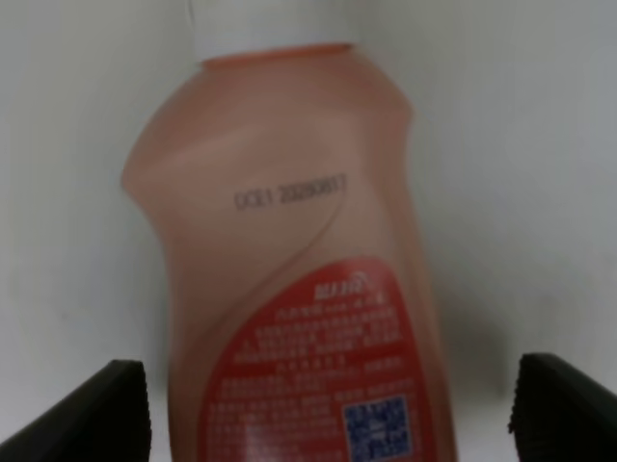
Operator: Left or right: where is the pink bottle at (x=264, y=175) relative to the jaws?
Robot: The answer is left.
